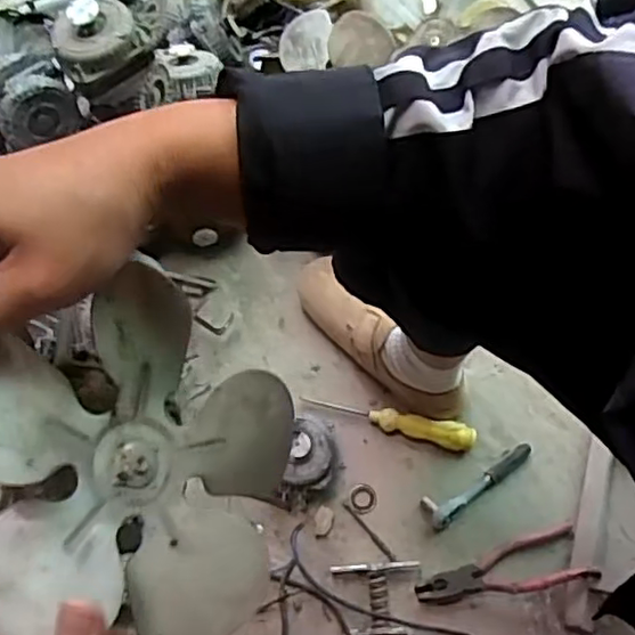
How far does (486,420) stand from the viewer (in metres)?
0.817

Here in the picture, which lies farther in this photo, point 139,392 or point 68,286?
point 139,392

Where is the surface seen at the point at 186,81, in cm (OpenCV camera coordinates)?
(-14.8, -26.2, 82.2)

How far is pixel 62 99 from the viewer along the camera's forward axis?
0.721m

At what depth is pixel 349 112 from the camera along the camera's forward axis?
0.301 meters

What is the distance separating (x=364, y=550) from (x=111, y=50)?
22.19 inches

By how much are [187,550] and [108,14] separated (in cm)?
54.0

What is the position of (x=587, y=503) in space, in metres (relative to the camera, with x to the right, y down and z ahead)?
(0.307, 0.212, 0.767)

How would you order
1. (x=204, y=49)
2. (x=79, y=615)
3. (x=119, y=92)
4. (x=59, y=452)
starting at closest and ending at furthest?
1. (x=79, y=615)
2. (x=59, y=452)
3. (x=119, y=92)
4. (x=204, y=49)

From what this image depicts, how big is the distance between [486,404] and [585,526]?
0.576ft

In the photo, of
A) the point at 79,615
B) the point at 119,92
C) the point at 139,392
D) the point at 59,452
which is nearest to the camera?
the point at 79,615

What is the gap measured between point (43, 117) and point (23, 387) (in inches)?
20.18

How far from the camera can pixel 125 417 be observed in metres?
0.321

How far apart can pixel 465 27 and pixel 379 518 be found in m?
0.522

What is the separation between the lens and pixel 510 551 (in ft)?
2.455

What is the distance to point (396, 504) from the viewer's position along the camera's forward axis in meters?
0.778

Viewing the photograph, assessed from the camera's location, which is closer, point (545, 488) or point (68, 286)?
point (68, 286)

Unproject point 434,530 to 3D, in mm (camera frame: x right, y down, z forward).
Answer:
(133, 242, 760)

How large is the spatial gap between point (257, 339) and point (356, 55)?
33.2cm

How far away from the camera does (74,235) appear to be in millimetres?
265

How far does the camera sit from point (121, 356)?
31.8 centimetres

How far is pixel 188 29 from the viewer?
86.9cm

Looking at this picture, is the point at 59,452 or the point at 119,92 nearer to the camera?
the point at 59,452
